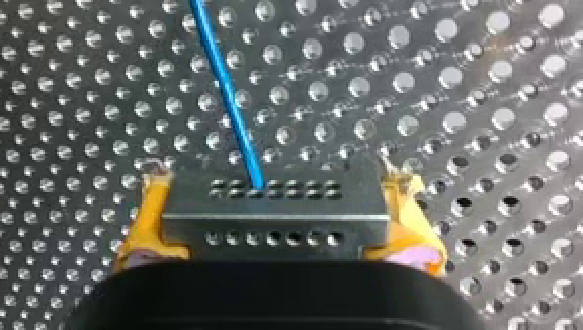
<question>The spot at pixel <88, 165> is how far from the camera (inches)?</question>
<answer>Roughly 14.0 inches.</answer>
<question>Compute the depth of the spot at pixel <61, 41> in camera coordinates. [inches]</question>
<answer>Roughly 13.3 inches.</answer>
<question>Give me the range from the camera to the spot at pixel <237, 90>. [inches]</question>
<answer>Roughly 12.1 inches.</answer>
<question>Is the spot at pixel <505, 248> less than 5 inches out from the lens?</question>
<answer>Nope.</answer>
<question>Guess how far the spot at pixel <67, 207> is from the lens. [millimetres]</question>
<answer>Roughly 371 millimetres.</answer>
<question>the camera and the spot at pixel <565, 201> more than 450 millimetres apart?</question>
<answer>Nope.</answer>
